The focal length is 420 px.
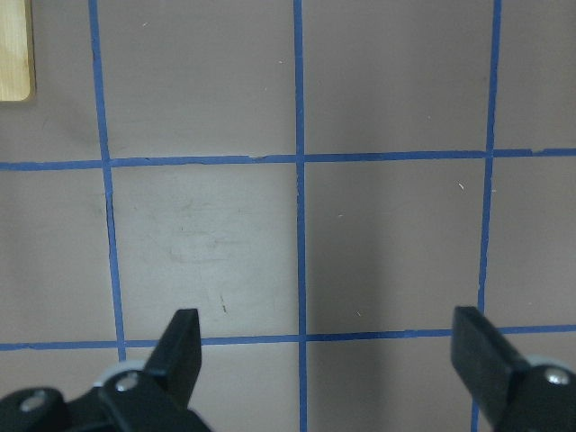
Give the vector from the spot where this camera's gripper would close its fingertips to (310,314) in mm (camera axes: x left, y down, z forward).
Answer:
(-9, 92, 392)

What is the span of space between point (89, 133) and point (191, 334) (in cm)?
45.2

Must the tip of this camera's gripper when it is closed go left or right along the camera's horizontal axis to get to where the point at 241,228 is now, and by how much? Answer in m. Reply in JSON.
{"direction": "left", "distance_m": 0.079}

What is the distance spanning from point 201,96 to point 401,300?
0.361 m

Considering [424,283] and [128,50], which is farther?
[424,283]

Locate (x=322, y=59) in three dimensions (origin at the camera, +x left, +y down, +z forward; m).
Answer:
(-0.033, -0.185, 0.503)

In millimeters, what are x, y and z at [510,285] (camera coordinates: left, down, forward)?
(-284, 94, 555)

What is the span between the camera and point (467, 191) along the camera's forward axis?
53.3 centimetres

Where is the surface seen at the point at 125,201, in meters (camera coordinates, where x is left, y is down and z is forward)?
(0.210, -0.017, 0.521)

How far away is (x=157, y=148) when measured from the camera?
51.2cm

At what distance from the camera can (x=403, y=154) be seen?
0.523 m

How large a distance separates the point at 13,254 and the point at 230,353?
11.88 inches

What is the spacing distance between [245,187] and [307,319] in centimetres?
19.1

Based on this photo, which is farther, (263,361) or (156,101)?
(263,361)

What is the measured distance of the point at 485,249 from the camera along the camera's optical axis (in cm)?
54.6

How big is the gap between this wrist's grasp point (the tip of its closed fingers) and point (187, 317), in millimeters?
52

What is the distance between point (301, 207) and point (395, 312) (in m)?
0.188

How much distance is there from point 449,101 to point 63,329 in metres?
0.568

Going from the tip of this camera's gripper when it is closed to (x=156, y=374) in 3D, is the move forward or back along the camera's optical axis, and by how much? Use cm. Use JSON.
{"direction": "back", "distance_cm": 5.1}

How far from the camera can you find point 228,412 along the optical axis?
1.868 feet

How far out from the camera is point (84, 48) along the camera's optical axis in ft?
1.613

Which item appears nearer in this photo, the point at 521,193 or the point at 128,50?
the point at 128,50

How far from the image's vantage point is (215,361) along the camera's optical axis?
0.557 metres

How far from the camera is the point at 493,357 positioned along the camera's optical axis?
0.371 ft

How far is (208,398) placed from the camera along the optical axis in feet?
1.853
